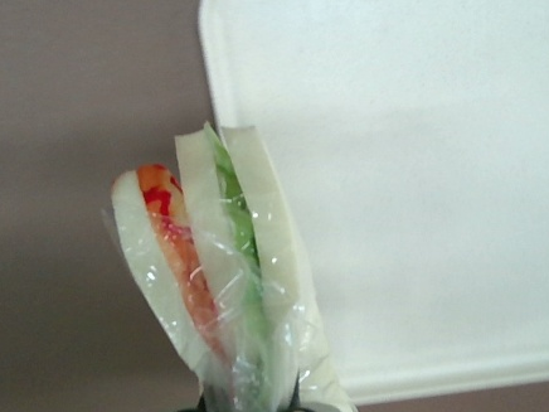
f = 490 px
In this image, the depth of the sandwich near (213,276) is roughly 13.7 centimetres.
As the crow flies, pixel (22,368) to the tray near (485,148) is 31.5 centimetres.
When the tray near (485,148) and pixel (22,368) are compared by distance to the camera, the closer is the tray near (485,148).
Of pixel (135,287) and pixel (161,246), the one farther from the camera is pixel (135,287).
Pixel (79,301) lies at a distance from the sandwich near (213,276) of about 20.1 centimetres.
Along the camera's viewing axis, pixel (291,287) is 13.5 centimetres out.
